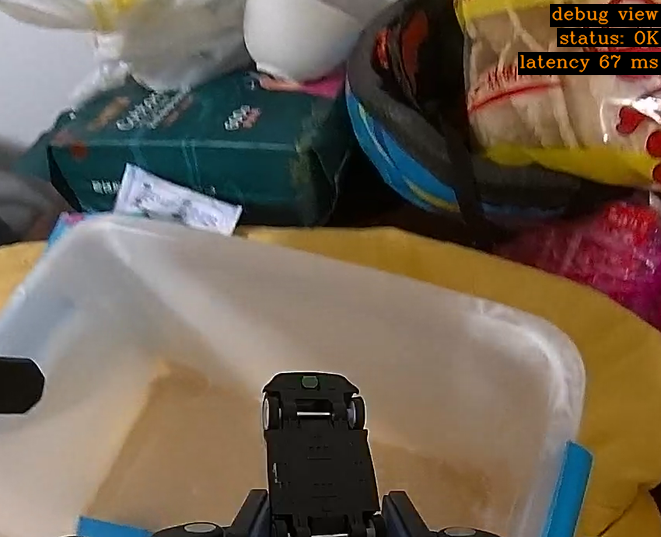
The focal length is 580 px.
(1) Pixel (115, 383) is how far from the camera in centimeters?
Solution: 34.3 cm or so.
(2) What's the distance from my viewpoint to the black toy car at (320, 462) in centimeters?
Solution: Roughly 13.5 cm.
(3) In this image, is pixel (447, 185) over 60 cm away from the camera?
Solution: No.
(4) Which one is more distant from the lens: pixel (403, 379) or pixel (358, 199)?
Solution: Pixel (358, 199) is deeper.
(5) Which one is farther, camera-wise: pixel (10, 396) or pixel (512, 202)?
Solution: Pixel (512, 202), by depth.
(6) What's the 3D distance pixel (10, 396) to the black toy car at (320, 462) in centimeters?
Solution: Close to 10.3 cm.
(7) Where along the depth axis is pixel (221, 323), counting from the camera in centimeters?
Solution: Pixel (221, 323) sits about 31.9 cm away.
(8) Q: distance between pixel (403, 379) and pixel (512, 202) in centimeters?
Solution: My estimate is 16.6 cm.
